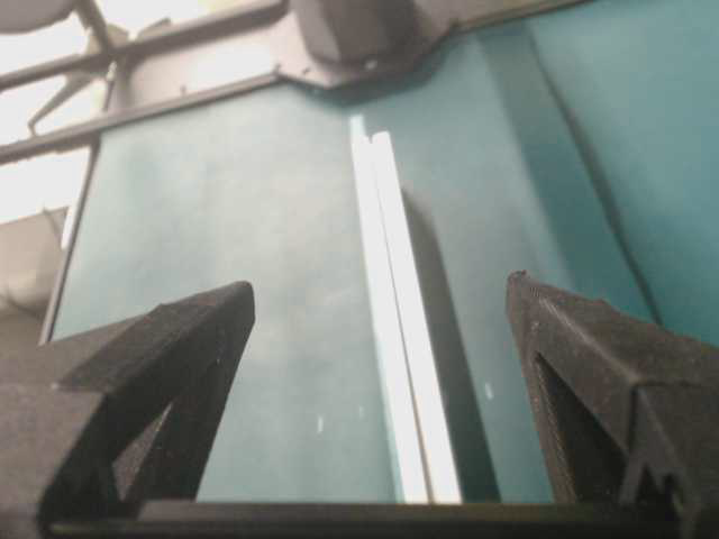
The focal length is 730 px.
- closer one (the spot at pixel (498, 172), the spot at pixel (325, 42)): the spot at pixel (498, 172)
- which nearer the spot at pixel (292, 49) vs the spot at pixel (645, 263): the spot at pixel (645, 263)
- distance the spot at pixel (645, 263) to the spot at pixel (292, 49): 38.9 centimetres
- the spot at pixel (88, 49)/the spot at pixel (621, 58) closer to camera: the spot at pixel (621, 58)
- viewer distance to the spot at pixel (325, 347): 49.5 centimetres
